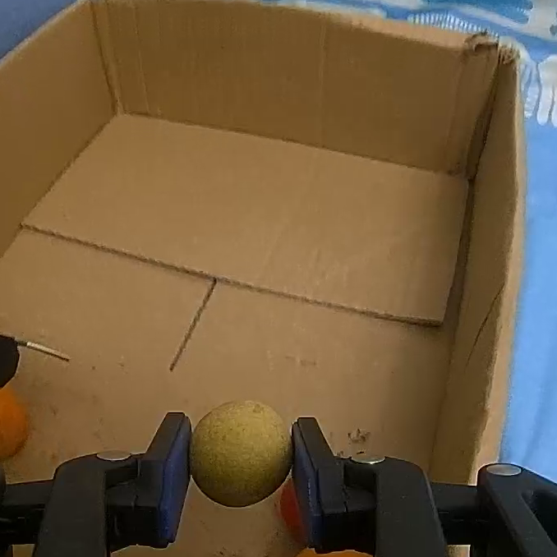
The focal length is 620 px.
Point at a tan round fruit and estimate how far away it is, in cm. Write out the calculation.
Pixel: (241, 453)
Opposite edges: (240, 402), (240, 506)
Size in pixels = 506 - 402 = 104 px
Physical size ≈ 2.3 cm
Distance from the camera = focal length × physical size / size in pixels = 620 × 2.3 / 104 = 13.7 cm
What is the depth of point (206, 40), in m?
0.382
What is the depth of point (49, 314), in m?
0.334
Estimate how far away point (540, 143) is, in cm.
44.3
